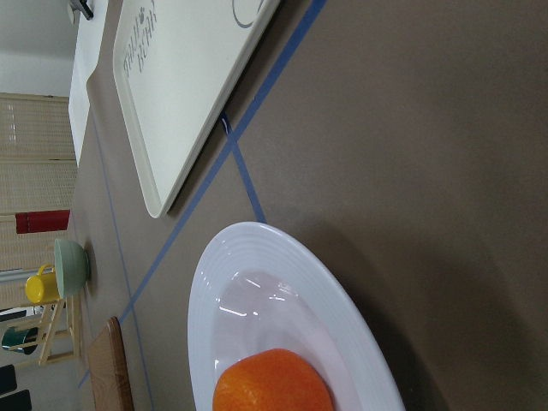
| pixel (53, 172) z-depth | 212.7 cm |
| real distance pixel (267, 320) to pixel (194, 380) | 10.6 cm |
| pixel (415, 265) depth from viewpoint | 18.3 cm |
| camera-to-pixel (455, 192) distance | 16.5 cm |
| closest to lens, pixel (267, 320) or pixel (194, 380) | pixel (267, 320) |
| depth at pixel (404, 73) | 18.1 cm |
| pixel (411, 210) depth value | 18.3 cm |
